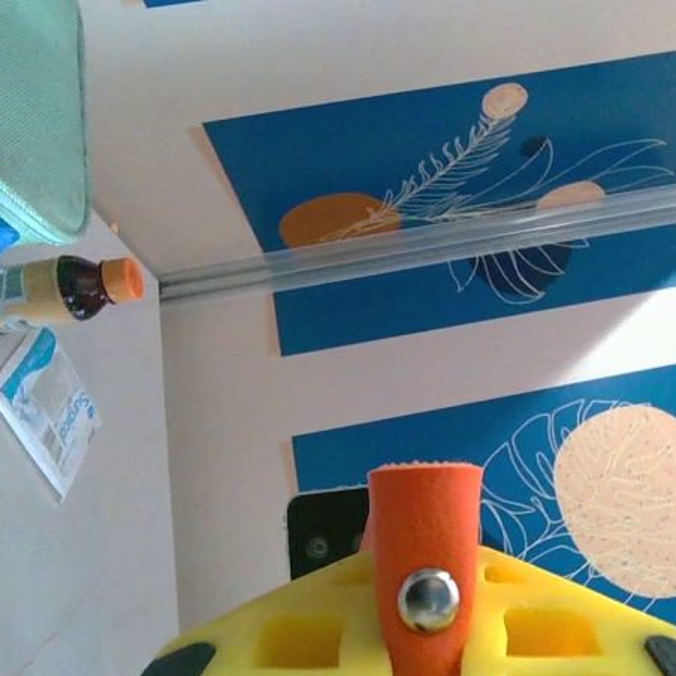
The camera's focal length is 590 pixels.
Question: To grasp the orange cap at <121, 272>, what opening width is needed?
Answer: 2.5 cm.

